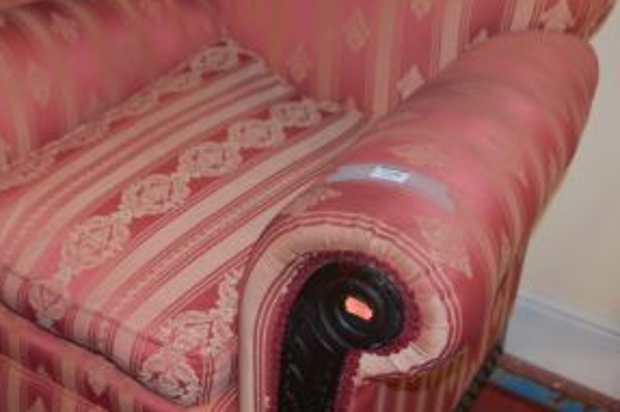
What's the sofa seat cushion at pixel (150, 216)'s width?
Maybe 0.53 m.
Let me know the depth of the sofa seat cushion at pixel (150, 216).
Its depth is about 1.81 m.
